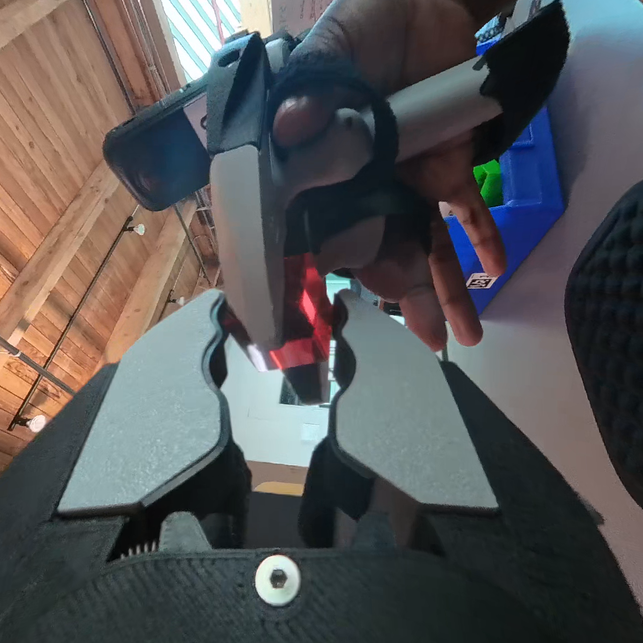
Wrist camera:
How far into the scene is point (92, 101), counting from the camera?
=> Point (92, 101) sits 336.0 cm from the camera.
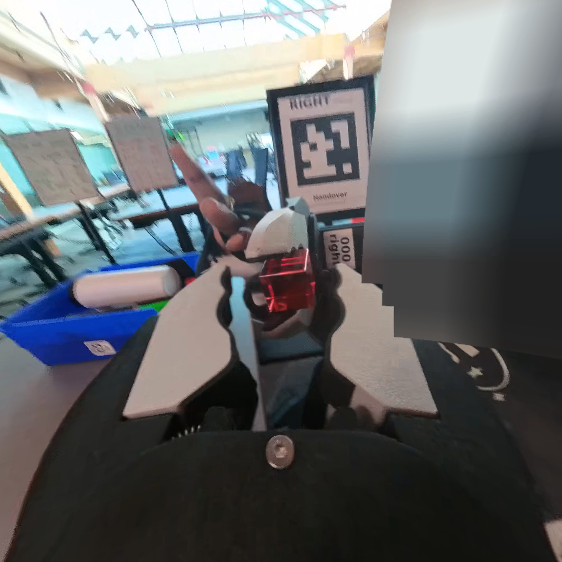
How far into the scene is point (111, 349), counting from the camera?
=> Point (111, 349) sits 42.3 cm from the camera.
